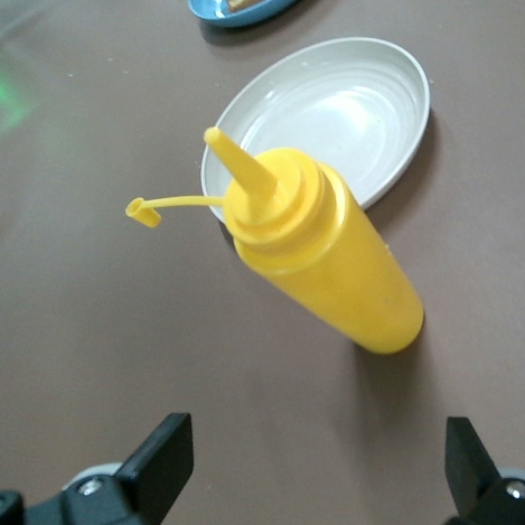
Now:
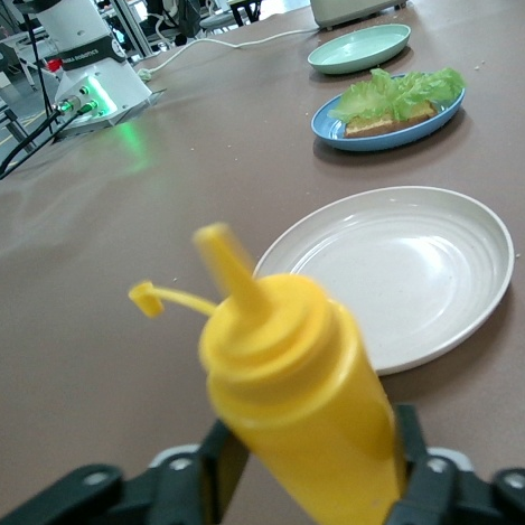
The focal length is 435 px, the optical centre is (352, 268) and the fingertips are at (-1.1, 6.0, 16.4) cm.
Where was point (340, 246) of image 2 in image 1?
[271, 126]
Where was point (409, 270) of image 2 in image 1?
[339, 127]
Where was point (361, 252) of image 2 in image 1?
[292, 124]
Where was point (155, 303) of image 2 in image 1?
[152, 214]
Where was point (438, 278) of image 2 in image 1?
[367, 125]
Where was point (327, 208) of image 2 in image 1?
[246, 92]
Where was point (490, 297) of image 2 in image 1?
[417, 125]
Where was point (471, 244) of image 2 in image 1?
[388, 84]
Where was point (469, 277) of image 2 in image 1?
[394, 114]
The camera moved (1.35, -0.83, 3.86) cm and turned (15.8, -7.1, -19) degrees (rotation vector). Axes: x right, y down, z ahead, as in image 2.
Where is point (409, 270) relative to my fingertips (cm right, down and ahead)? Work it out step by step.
In image 1: (339, 127)
Lens distortion: small
With the camera's turn undone = (339, 127) rotated by (-15.8, 7.1, 19) degrees = (417, 261)
Disparity in y = 261 - 270 = -9 px, too small to triangulate
Depth by eye ≈ 33.6 cm
Right of the camera = (x - centre x) * depth / focal length = (409 - 352) * 33.6 / 435 = 4.4 cm
Down from the camera = (y - centre y) * depth / focal length = (270 - 268) * 33.6 / 435 = 0.2 cm
From the fingertips = (right, down, depth) - fingertips = (4.4, 0.2, 33.6) - (-1.1, 6.0, 16.4) = (5.5, -5.8, 17.2) cm
Between the fingers? no
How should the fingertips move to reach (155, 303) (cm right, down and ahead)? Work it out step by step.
In image 1: (152, 214)
Lens distortion: small
With the camera's turn undone = (152, 214) rotated by (-15.8, 7.1, 19) degrees = (223, 282)
Disparity in x = 223 - 155 = 68 px
Pixels from centre = 223 - 352 = -129 px
Depth = (focal length * move right - pixels from centre * move ahead) / disparity = (435 * 1.35 - (-129) * 3.86) / 68 = (587.25 - (-497.94)) / 68 = 1085.19 / 68 = 16.0 cm
Right of the camera = (x - centre x) * depth / focal length = (155 - 352) * 16.0 / 435 = -7.2 cm
Down from the camera = (y - centre y) * depth / focal length = (303 - 268) * 16.0 / 435 = 1.3 cm
From the fingertips = (right, down, depth) - fingertips = (-7.2, 1.3, 16.0) - (-1.1, 6.0, 16.4) = (-6.1, -4.7, -0.4) cm
Between the fingers? no
